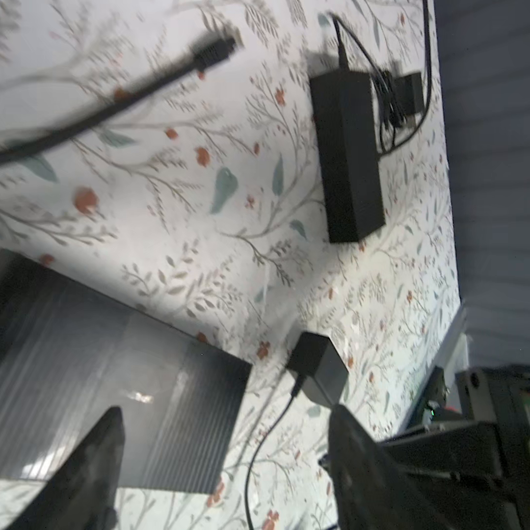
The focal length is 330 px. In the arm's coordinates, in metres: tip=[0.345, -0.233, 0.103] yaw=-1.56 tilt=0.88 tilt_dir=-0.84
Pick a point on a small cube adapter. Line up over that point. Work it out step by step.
Small cube adapter: pixel (315, 361)
Spot straight below the gripper: (121, 372)
Offset right in the image ≈ 0.161 m
Offset up in the image ≈ -0.028 m, ignoring height (the point only appears above the landing spot because of the viewpoint)
Image right, in the arm's axes = (cos(yaw), sin(yaw)) = (cos(-1.56), sin(-1.56)) = (0.011, -1.000)
Image up, in the arm's axes = (-sin(yaw), cos(yaw)) = (1.000, 0.011)
Move = offset right × image right + offset up × image up = 0.161 × (0.011, -1.000) + (-0.028) × (1.000, 0.011) = (-0.026, -0.161) m
Target = tip + move = (0.345, -0.233) + (-0.026, -0.161) = (0.319, -0.394) m
Length of the move = √((-0.026)² + (-0.161)²) = 0.163 m
Already lined up (within 0.02 m)? 0.163 ≥ 0.02, so no
